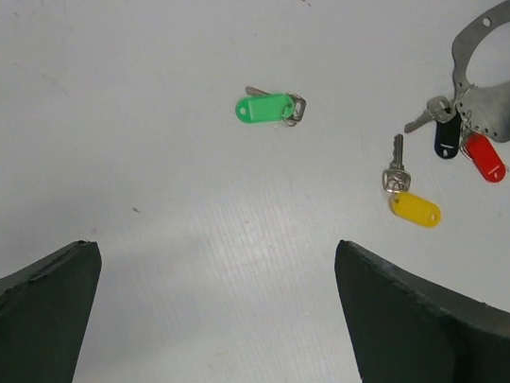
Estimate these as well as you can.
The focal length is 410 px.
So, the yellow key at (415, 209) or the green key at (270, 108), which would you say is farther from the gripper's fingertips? The yellow key.
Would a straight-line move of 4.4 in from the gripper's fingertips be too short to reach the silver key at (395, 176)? Yep.
